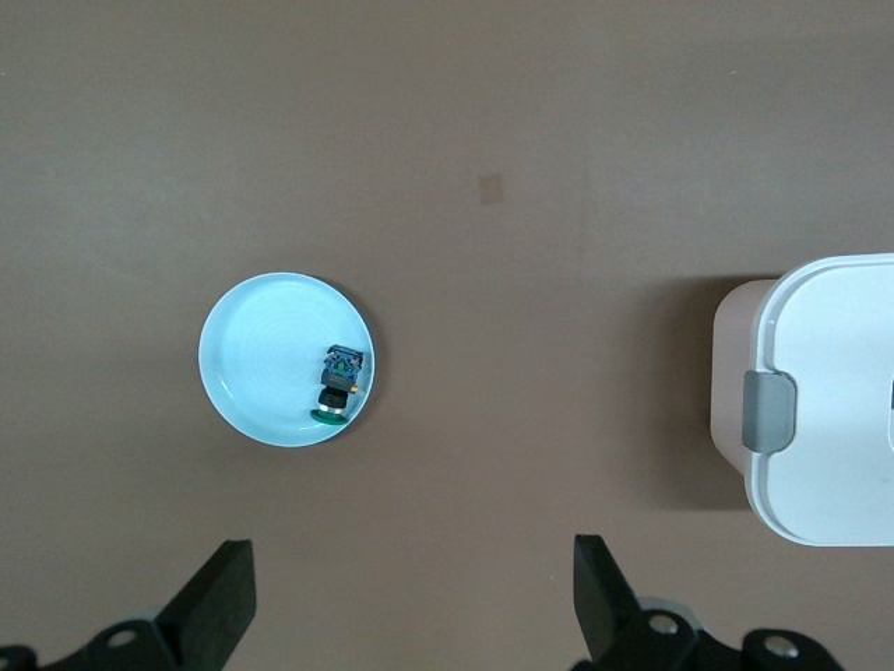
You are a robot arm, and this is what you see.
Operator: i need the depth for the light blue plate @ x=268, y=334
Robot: approx. 57.2 centimetres
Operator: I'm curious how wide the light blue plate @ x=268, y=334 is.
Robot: approx. 18.2 centimetres
